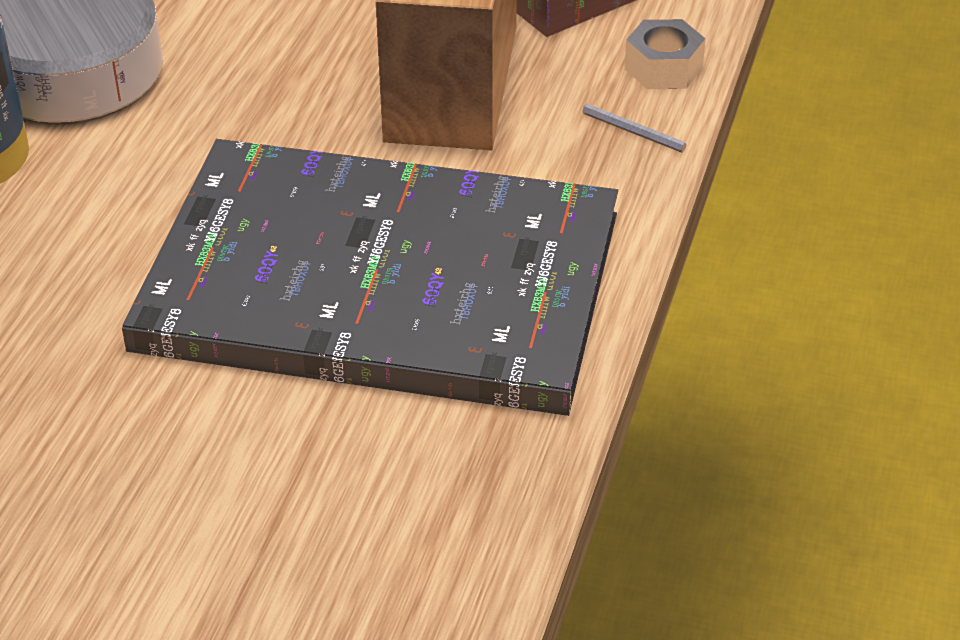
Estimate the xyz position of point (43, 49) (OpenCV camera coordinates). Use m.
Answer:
(-0.195, -0.121, 0.829)

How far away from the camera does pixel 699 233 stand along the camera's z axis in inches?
80.22

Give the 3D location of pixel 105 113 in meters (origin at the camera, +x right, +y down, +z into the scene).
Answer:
(-0.170, -0.094, 0.845)

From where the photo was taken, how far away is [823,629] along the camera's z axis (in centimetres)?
164.6

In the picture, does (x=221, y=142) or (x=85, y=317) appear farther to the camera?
(x=221, y=142)

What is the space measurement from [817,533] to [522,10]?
0.942 m

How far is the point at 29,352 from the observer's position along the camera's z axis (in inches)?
29.08

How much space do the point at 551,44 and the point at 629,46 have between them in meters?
0.045

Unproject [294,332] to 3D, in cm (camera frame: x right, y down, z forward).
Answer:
(-7.2, 0.5, 72.6)

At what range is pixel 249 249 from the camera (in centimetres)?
76.2

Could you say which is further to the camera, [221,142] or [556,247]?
[221,142]

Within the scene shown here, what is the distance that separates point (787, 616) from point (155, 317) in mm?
1042

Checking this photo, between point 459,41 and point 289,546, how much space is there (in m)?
0.244

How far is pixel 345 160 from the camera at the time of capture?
2.639 feet

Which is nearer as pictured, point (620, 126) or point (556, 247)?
point (556, 247)

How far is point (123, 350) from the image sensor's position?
73.9 centimetres

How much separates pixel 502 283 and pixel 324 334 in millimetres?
76

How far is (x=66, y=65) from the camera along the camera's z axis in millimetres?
823

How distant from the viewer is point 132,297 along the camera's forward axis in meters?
0.762

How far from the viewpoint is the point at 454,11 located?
0.782 m

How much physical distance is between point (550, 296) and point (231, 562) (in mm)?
171
